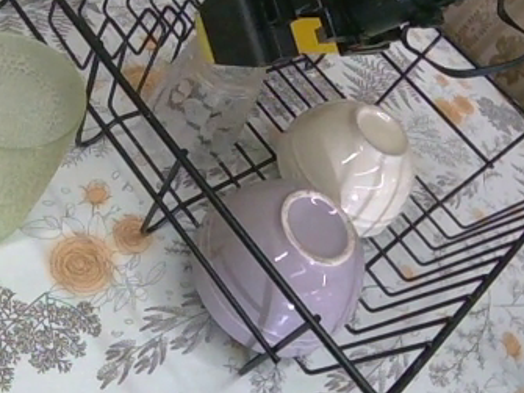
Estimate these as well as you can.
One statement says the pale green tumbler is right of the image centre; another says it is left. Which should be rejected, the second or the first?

The first

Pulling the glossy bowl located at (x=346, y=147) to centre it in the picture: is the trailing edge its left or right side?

Right

